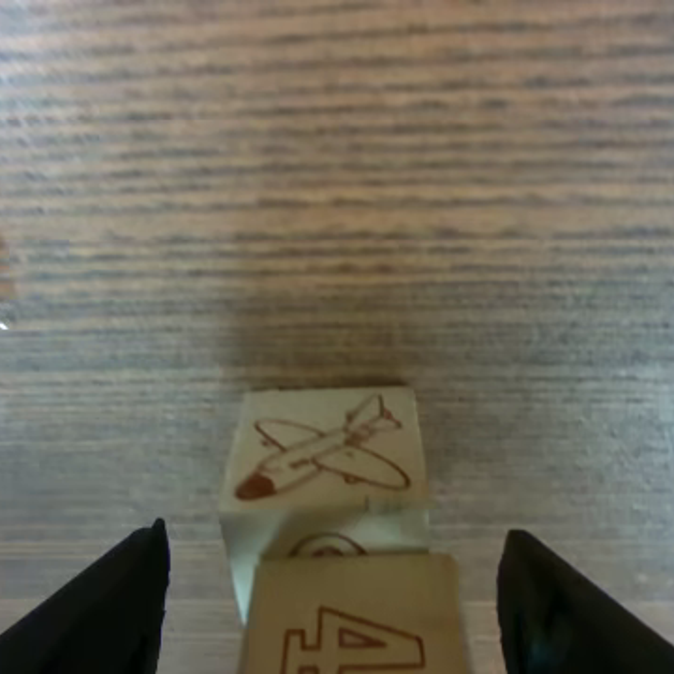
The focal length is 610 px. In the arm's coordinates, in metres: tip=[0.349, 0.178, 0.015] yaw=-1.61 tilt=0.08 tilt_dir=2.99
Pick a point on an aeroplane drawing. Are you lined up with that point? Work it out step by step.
Aeroplane drawing: at (315, 452)
Going straight down, the gripper lands at: (334, 448)
Offset right in the picture ≈ -0.003 m
Offset up in the picture ≈ 0.016 m
Picture right, in the arm's axes = (cos(yaw), sin(yaw)) = (cos(-1.61), sin(-1.61)) = (-0.039, -0.999)
Picture up, in the arm's axes = (-sin(yaw), cos(yaw)) = (0.999, -0.039)
Move = offset right * picture right + offset up * picture up = -0.003 * (-0.039, -0.999) + 0.016 * (0.999, -0.039) = (0.016, 0.002) m
New position = tip + move = (0.349, 0.178) + (0.016, 0.002) = (0.365, 0.180) m
Length of the move = sqrt(0.016^2 + 0.002^2) = 0.016 m
Lined up (within 0.02 m)? 0.016 < 0.02, so yes
